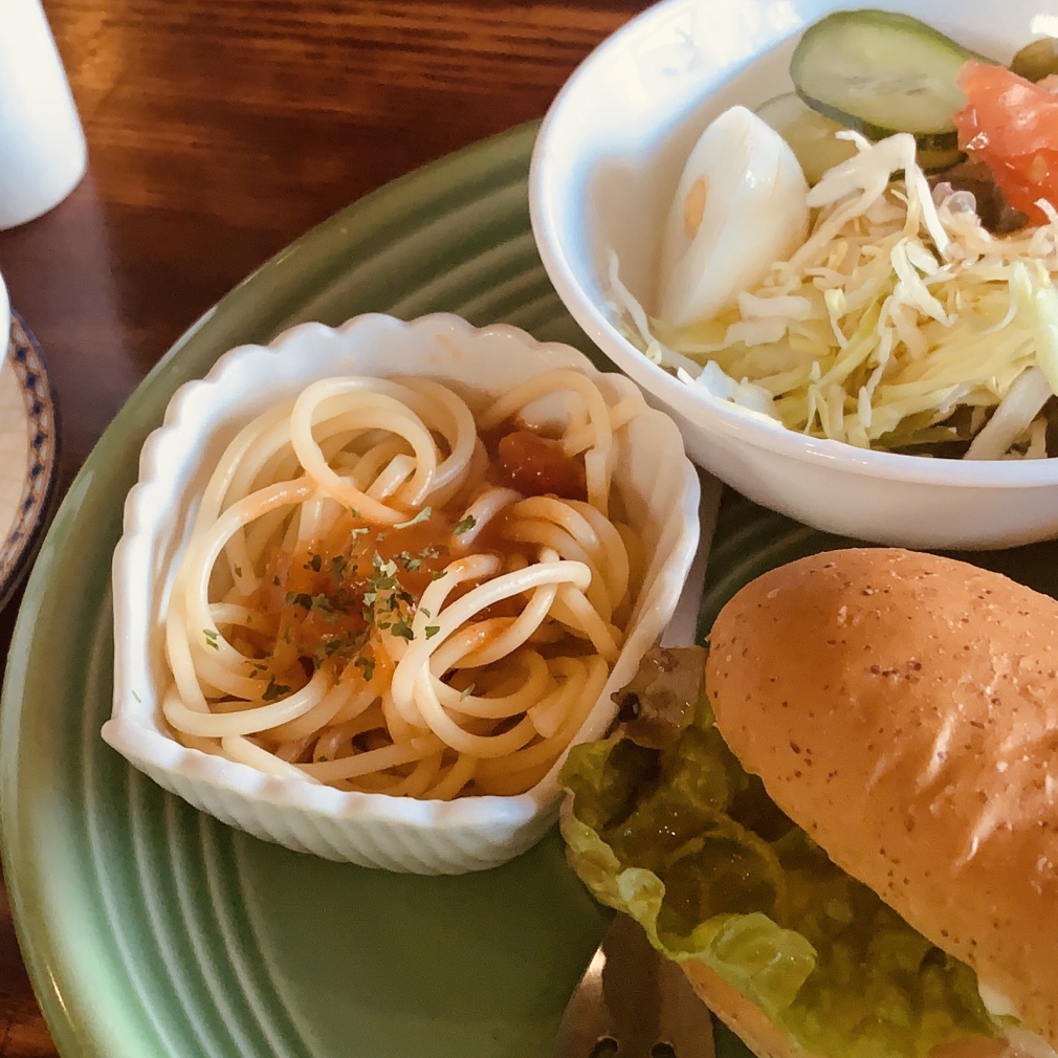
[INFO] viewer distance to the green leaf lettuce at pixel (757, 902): 23.6 cm
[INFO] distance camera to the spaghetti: 26.0 cm
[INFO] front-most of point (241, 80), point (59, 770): point (59, 770)
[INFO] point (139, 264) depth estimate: 31.7 cm
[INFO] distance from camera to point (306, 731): 25.5 cm
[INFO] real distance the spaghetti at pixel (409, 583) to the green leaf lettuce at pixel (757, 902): 6.4 cm
